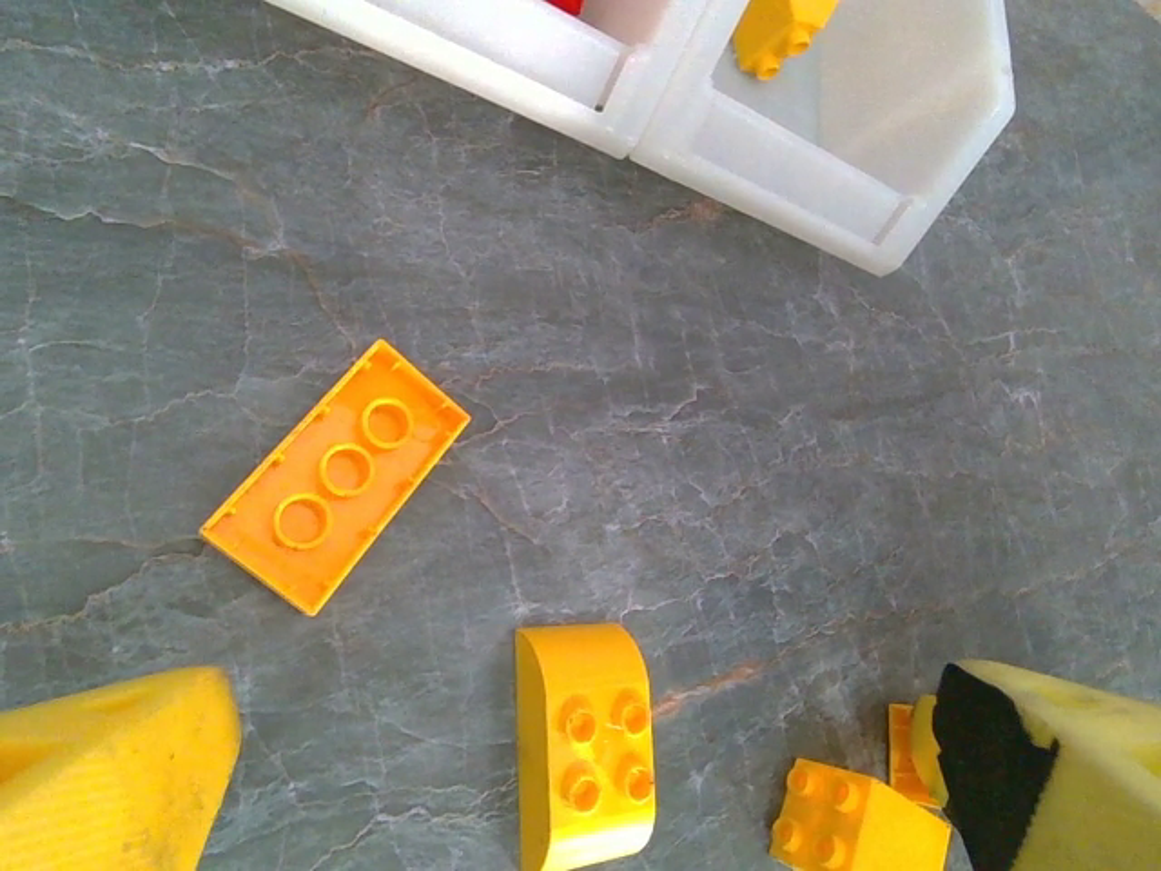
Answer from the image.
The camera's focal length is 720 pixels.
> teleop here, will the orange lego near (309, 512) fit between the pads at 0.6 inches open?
no
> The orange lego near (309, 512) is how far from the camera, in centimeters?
approximately 17.0 centimeters
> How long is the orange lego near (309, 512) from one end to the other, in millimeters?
approximately 63 millimeters
